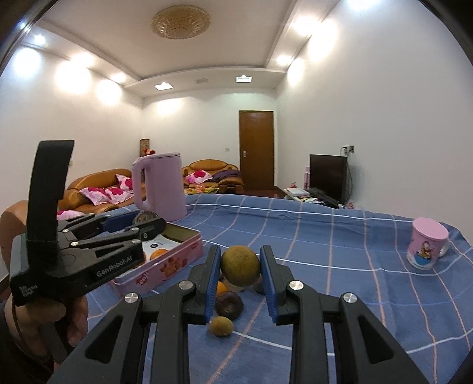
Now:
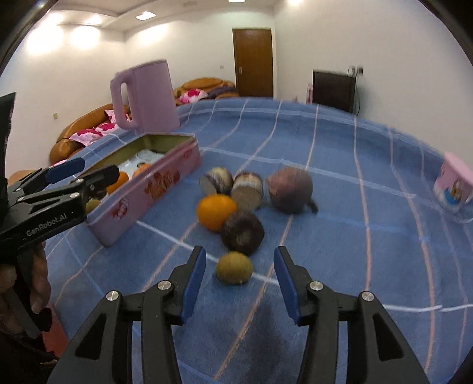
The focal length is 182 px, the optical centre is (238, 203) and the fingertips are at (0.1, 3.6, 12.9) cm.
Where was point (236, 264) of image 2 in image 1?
[223, 322]
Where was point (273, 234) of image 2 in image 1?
[250, 307]
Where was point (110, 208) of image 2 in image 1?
[135, 277]
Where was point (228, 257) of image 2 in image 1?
[218, 318]
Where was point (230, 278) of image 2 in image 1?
[218, 331]
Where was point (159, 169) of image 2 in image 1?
[172, 256]
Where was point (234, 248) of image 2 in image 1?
[222, 314]
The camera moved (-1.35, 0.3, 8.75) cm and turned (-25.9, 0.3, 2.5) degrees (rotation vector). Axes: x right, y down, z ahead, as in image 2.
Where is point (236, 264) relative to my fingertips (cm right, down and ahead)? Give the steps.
Same point in image 1: (223, 322)
Lens distortion: too large to triangulate
Estimated depth: about 12.5 cm
Right of the camera: about -0.2 cm
Down from the camera: about 4.4 cm
Offset = (right, down, depth) - fingertips = (-0.2, 4.4, 12.5) - (0.1, 3.6, 12.9) = (-0.3, 0.8, -0.4) cm
Is that point where the fingertips would close? yes
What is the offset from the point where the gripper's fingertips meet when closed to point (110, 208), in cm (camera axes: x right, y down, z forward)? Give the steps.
Same point in image 1: (135, 277)
Lens distortion: too large to triangulate
Estimated depth: about 15.8 cm
Right of the camera: about -13.6 cm
Down from the camera: about 0.6 cm
Offset = (right, down, depth) - fingertips = (-13.6, 0.6, 15.8) - (0.1, 3.6, 12.9) = (-13.7, -3.0, 2.9) cm
Is that point where the fingertips would close? no
